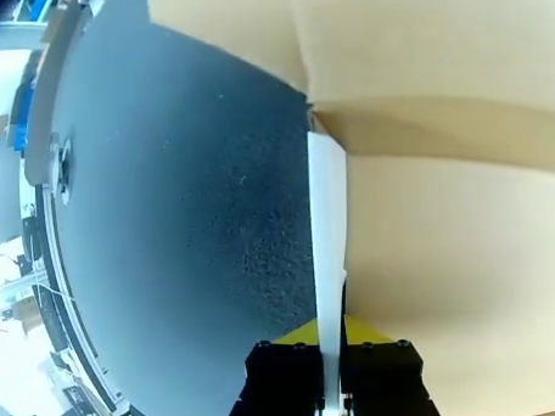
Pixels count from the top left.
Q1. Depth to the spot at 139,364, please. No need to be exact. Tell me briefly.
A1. The spot at 139,364 has a depth from the camera of 0.22 m.

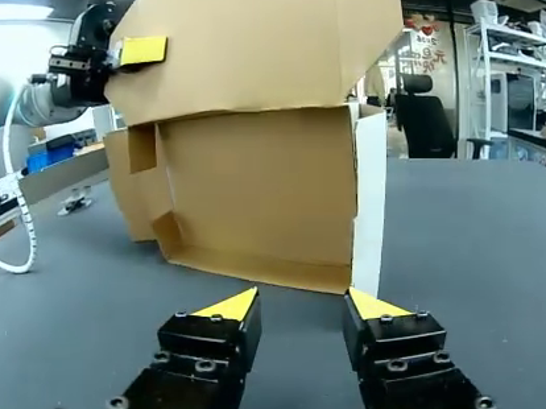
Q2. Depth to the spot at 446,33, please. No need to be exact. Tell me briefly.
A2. The spot at 446,33 has a depth from the camera of 2.25 m.

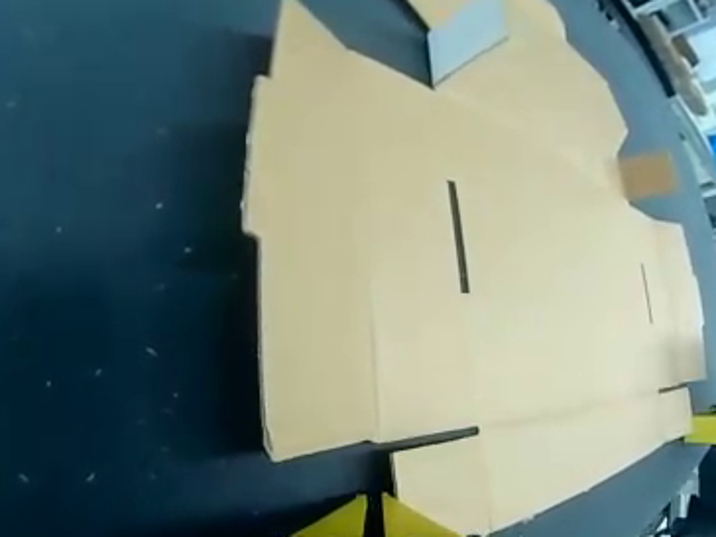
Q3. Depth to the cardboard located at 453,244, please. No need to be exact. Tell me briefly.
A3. The cardboard located at 453,244 has a depth from the camera of 0.15 m.

